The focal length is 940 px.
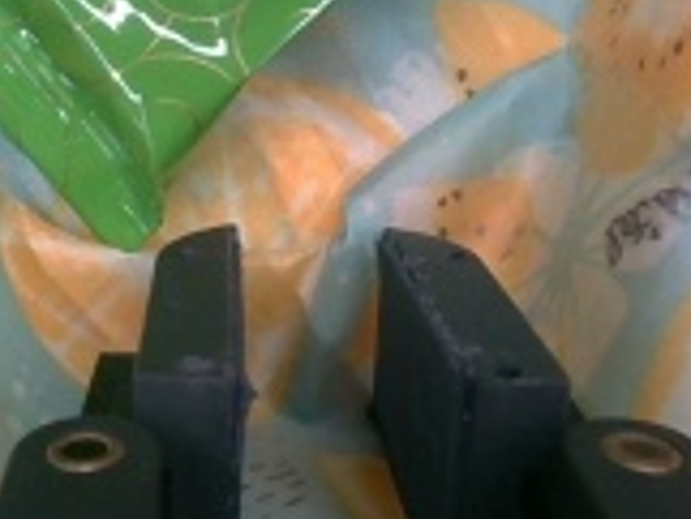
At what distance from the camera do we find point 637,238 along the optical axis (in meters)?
0.095

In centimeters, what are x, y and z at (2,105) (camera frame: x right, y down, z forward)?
(-3.5, -1.6, 9.1)

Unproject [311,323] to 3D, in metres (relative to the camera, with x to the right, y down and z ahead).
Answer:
(-0.004, 0.007, 0.099)

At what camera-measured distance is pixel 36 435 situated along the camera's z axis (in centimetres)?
6.7

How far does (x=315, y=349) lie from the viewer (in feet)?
0.327

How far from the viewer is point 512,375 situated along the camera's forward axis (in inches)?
3.04

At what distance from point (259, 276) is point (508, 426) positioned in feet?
0.105

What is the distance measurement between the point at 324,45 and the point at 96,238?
3.1 centimetres

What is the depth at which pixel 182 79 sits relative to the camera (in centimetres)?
9.7

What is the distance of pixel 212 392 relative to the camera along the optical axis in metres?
0.073

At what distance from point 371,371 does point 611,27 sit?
1.79 inches

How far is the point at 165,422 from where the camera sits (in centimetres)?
7.3

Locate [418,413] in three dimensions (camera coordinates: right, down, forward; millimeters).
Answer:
(6, 14, 86)

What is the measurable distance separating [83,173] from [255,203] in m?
0.020

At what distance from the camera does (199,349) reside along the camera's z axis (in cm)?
7.4

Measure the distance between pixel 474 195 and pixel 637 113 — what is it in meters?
0.018

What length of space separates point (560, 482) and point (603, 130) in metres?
0.043

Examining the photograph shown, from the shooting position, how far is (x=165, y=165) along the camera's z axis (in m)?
0.089
